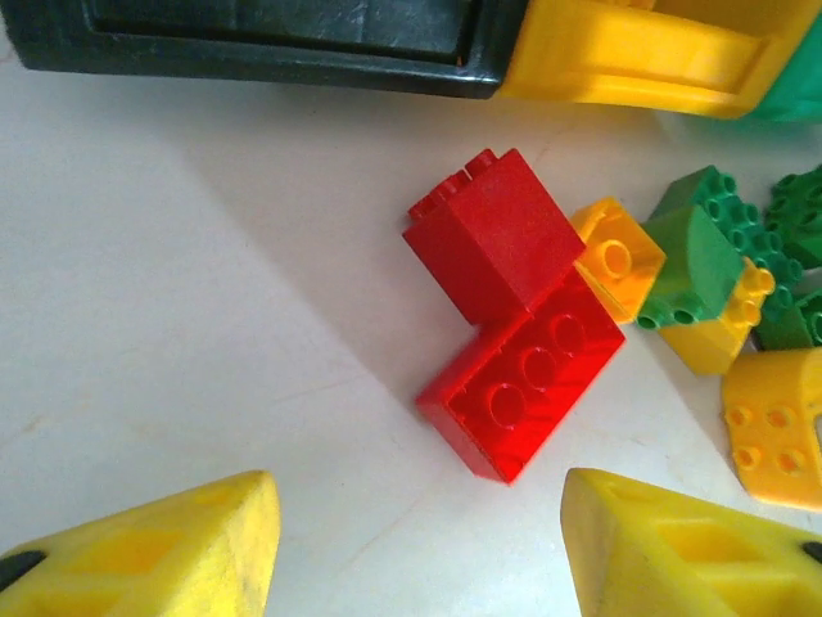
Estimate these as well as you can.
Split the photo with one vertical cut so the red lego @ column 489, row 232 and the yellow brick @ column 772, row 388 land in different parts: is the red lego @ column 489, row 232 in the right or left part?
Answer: Left.
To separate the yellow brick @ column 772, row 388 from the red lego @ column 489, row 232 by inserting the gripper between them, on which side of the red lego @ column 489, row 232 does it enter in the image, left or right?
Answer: Right.
